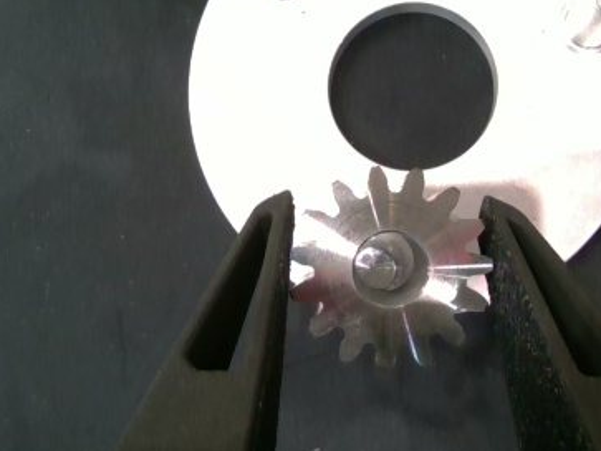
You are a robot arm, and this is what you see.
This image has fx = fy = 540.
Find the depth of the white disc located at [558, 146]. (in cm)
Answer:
15.2 cm
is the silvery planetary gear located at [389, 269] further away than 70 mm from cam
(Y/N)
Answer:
Y
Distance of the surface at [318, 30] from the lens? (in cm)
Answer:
16.4 cm
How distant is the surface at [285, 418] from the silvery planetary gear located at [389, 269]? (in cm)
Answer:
8.4 cm
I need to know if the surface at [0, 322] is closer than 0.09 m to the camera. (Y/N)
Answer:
N
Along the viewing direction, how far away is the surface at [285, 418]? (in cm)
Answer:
17.2 cm
